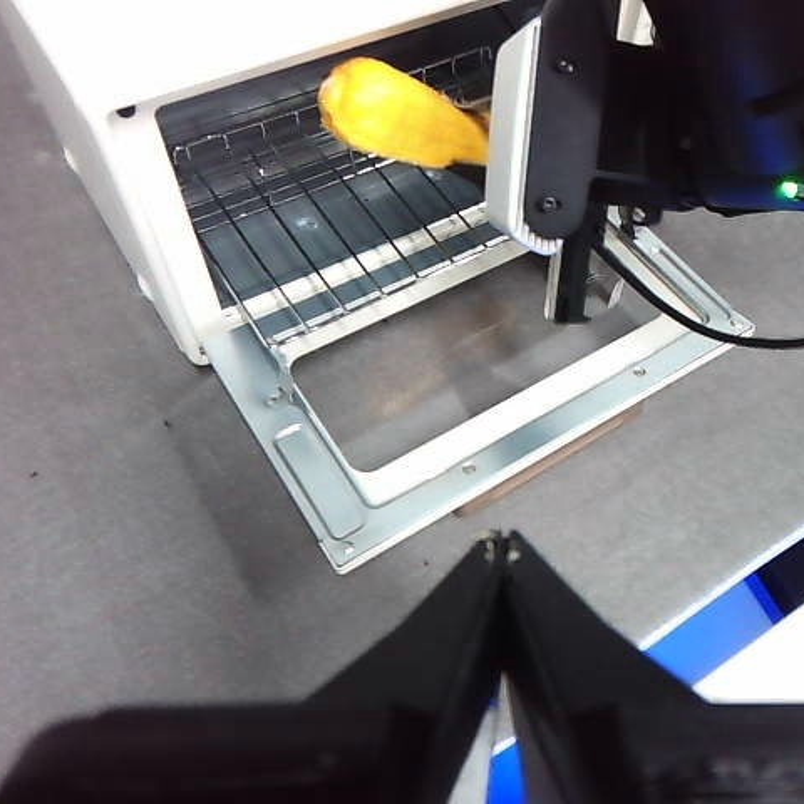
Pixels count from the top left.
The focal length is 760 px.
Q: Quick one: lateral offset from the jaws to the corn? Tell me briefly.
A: The arm's lateral step to align the jaws with the corn is 0.044 meters left.
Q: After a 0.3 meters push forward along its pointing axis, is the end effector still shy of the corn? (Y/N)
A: N
